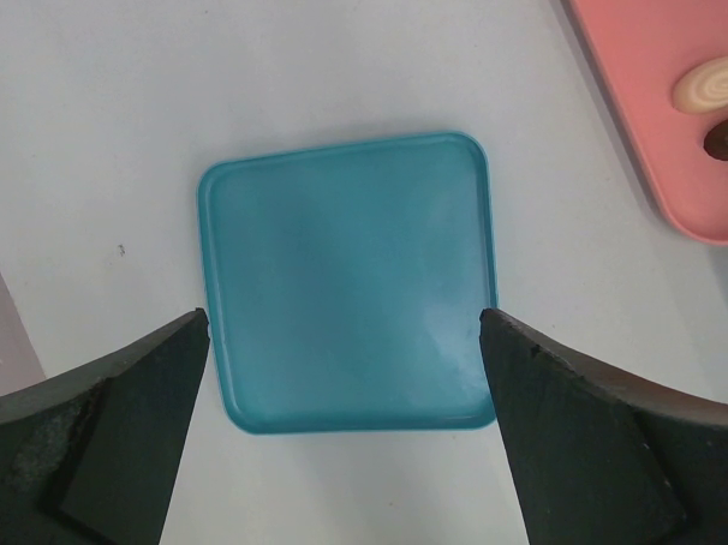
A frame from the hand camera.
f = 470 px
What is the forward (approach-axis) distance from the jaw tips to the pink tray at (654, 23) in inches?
Roughly 7 inches

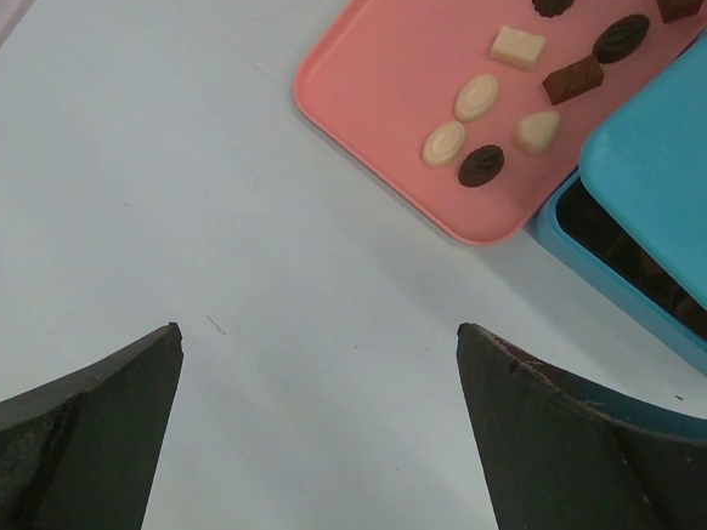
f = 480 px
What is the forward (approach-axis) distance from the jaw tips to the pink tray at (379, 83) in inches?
Roughly 11 inches

